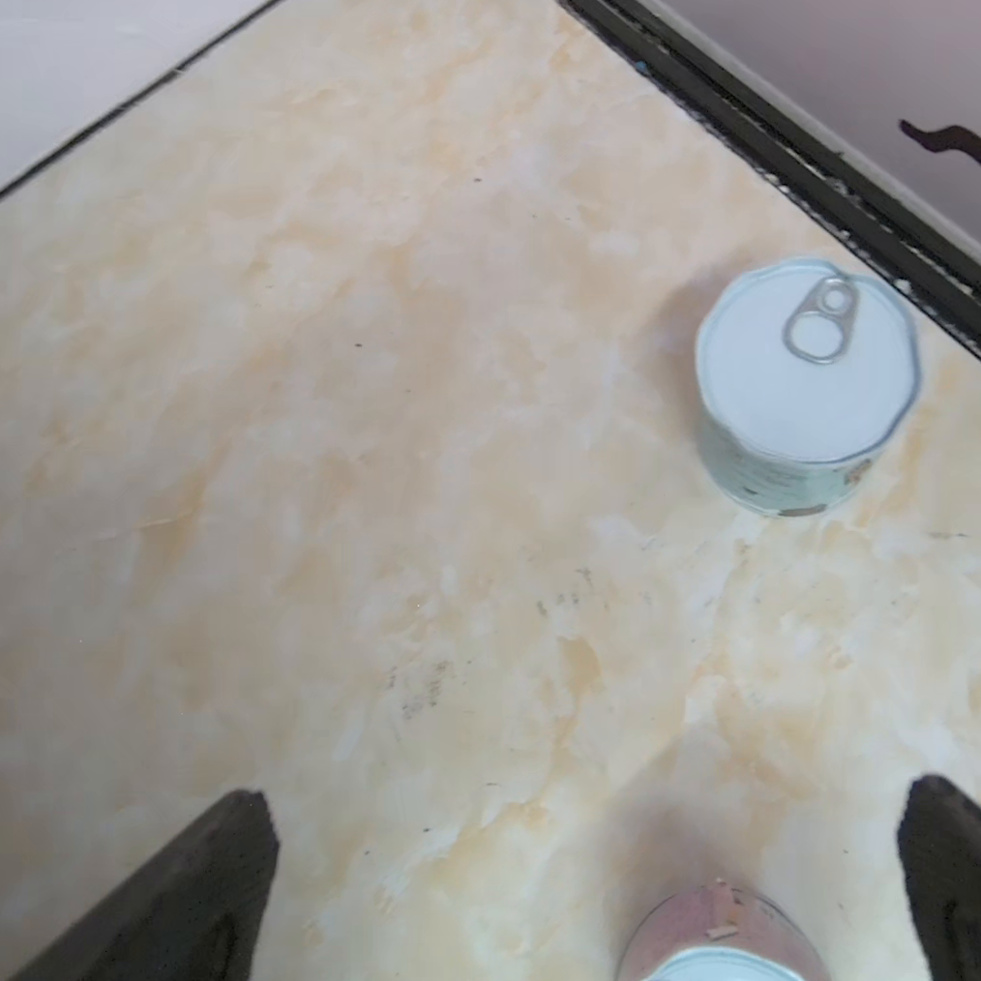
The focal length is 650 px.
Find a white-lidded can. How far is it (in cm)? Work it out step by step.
Position in the image: (807, 346)
Opposite edges: (700, 392), (919, 381)
Apparent size = √((919 − 700)² + (392 − 381)²) = 219 px
Real size ≈ 7.2 cm
Depth = focal length × real size / apparent size = 650 × 7.2 / 219 = 21.4 cm
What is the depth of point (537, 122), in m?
0.361
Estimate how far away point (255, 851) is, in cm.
9.1
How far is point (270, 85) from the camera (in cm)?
41.0
